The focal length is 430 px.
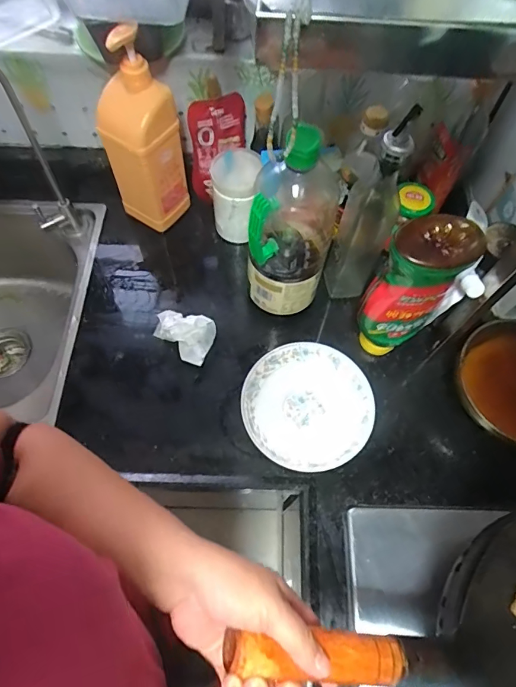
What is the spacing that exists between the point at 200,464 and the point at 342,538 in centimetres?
20.0

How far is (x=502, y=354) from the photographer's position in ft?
2.002

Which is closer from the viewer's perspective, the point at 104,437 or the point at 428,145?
the point at 104,437

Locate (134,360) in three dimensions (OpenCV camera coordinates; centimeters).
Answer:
(-17.9, 2.5, 62.0)

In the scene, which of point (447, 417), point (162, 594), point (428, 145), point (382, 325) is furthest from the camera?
point (428, 145)

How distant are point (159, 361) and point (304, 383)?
8.40 inches

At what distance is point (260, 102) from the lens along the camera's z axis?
0.600 metres

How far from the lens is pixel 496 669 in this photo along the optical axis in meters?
0.435

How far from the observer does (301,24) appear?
0.243 meters

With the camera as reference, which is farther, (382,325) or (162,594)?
(382,325)

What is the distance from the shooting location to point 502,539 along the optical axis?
442 mm

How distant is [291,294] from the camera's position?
0.579 metres

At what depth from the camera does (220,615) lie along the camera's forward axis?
0.298m

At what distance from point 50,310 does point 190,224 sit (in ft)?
1.259

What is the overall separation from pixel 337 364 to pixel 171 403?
9.47 inches

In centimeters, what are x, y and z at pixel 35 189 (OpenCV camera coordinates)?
(-38.6, -26.7, 74.0)

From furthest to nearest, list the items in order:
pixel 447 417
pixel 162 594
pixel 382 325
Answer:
pixel 447 417, pixel 382 325, pixel 162 594

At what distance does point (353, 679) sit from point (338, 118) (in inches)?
26.95

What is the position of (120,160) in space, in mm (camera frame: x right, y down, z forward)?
(-201, -267, 622)

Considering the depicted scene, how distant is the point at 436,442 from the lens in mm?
588

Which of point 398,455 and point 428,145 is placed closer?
point 398,455

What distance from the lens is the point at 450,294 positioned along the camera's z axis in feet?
1.758

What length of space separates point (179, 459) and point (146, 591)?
0.256 metres
